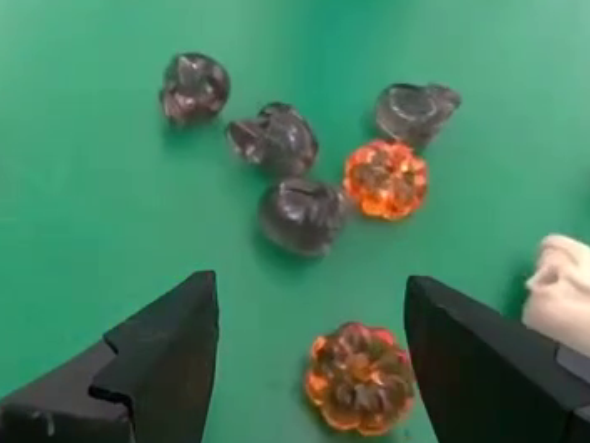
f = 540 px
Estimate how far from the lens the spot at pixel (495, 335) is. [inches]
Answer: 3.0 in
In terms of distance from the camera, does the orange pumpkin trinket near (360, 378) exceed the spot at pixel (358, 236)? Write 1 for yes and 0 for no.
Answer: 0
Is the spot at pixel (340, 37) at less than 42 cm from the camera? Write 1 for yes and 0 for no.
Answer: 1
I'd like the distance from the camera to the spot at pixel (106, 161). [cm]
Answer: 15.1 cm
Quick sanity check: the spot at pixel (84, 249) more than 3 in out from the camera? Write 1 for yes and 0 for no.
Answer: 1
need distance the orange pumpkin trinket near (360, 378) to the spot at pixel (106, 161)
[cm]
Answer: 9.1 cm
